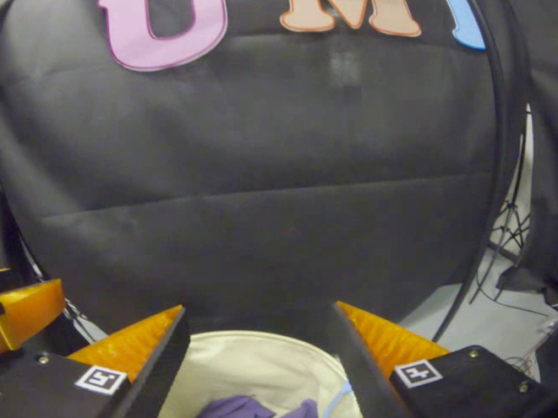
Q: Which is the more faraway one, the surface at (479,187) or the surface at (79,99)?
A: the surface at (479,187)
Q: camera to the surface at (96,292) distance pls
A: about 56.7 centimetres
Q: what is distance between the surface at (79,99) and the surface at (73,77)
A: about 6.4 centimetres
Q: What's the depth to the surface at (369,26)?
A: about 42.8 centimetres
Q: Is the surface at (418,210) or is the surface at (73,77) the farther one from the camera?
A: the surface at (418,210)
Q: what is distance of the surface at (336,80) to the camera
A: about 47.0 centimetres
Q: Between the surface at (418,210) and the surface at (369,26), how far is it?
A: about 49.4 centimetres
